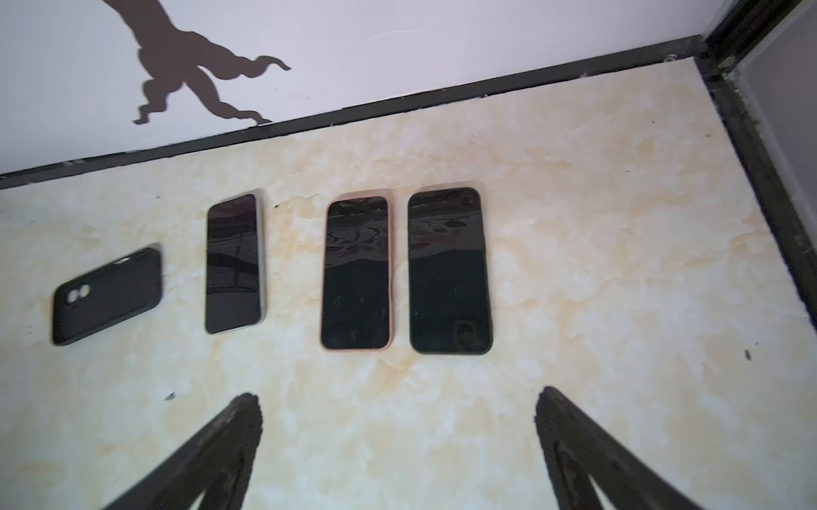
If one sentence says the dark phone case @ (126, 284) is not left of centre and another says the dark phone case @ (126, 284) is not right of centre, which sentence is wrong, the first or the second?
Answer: the first
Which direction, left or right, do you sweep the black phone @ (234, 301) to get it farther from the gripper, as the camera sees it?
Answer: left
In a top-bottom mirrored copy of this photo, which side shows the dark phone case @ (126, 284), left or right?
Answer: left
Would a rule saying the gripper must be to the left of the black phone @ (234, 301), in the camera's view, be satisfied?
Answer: no
